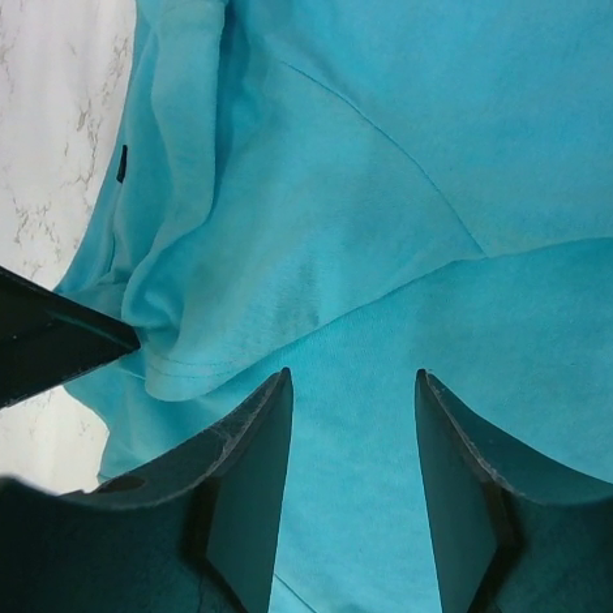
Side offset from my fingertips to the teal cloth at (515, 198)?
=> 5.4 centimeters to the right
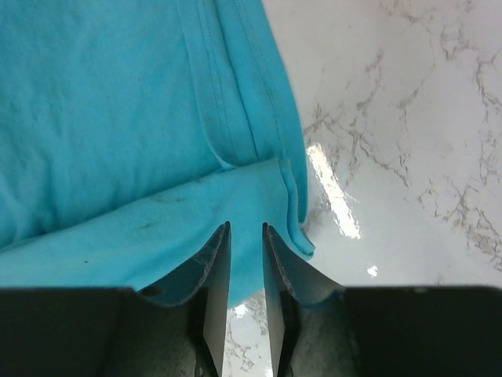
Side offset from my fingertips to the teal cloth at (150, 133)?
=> 6.8 centimeters to the left
